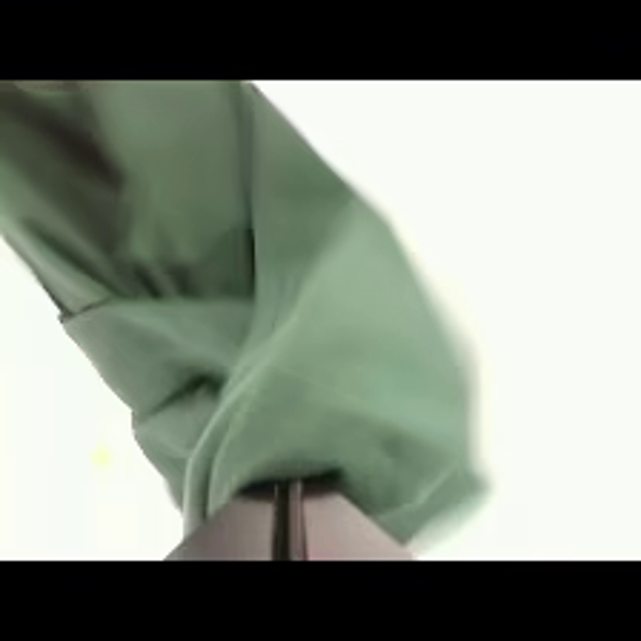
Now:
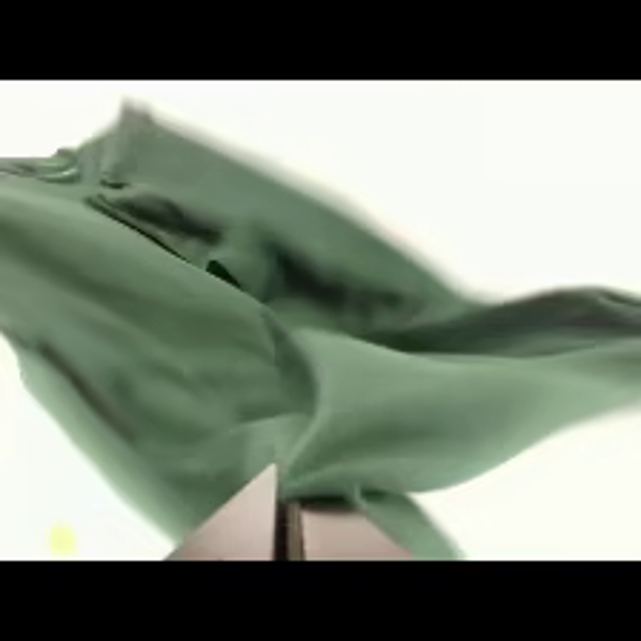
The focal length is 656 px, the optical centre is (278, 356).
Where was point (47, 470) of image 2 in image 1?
[79, 390]
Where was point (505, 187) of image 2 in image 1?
out of view
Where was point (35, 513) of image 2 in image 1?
[70, 435]
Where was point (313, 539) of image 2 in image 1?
moved
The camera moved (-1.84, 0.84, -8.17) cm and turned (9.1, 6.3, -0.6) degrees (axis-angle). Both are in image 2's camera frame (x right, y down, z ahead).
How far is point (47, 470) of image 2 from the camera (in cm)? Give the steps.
Match in image 1: (79, 390)
Lens distortion: small
With the camera's turn undone = (79, 390) rotated by (-9.1, -6.3, 0.6) degrees = (-9, 497)
Parallax in x = -9 - 47 = -56 px
Pixels from centre = -9 - 278 = -287 px
Depth = (focal length * move right - pixels from centre * move ahead) / parallax = (656 * (-1.84) - (-287) * (-8.17)) / (-56) = (-1207.04 - 2344.79) / (-56) = -3551.83 / (-56) = 63.4 cm
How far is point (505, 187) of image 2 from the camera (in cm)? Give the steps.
Match in image 1: out of view, so can't triangulate
Depth by eye ~ 45.7 cm
